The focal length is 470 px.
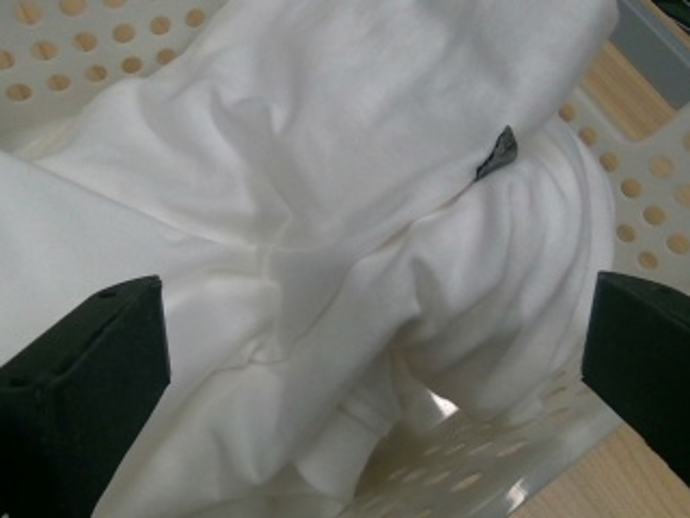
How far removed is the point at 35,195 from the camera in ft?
0.410

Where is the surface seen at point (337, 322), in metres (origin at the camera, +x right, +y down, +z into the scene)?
(-0.002, 0.014, 0.103)

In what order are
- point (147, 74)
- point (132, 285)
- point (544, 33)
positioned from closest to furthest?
point (132, 285)
point (544, 33)
point (147, 74)

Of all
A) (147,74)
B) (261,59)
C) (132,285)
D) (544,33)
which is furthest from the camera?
(147,74)

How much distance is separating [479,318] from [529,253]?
18mm

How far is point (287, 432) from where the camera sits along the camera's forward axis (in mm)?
109

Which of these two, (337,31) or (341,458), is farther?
(337,31)

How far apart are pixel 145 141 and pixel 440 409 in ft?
0.470

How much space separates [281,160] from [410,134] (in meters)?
0.039

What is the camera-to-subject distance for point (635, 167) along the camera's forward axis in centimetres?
20.5

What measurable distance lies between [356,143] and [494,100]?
0.033 m

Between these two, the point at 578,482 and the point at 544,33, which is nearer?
the point at 544,33

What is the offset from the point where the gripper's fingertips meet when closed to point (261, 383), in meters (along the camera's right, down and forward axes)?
(-0.027, 0.026, 0.009)

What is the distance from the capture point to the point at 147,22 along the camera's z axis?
0.187 metres

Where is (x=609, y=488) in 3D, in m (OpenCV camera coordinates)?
(0.107, 0.093, 0.191)

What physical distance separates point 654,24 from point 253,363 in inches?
7.81

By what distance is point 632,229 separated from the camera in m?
0.216

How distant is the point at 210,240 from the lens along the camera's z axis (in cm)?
13.2

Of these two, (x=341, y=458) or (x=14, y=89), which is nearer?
(x=341, y=458)

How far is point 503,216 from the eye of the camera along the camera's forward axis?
98 millimetres

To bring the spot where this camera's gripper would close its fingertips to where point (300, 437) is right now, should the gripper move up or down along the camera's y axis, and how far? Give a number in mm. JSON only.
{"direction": "down", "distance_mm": 35}

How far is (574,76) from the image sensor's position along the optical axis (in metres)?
0.102

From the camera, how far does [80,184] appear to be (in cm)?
13.2

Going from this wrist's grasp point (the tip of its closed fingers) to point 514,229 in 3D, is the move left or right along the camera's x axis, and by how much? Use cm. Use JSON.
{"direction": "right", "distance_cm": 3.0}

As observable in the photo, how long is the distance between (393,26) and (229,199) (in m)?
0.067

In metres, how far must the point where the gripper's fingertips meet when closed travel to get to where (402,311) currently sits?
0.020

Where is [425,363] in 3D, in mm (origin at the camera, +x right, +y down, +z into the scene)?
(19, 25, 112)
